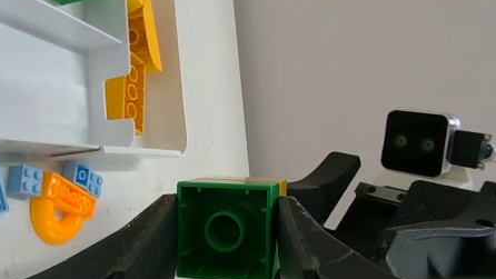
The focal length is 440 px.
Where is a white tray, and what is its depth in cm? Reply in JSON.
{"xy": [2, 69], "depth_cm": 24.5}
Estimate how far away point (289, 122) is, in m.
0.787
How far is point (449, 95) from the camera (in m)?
0.723
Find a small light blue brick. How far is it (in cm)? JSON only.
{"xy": [22, 178], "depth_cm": 24.5}
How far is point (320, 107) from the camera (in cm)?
77.4
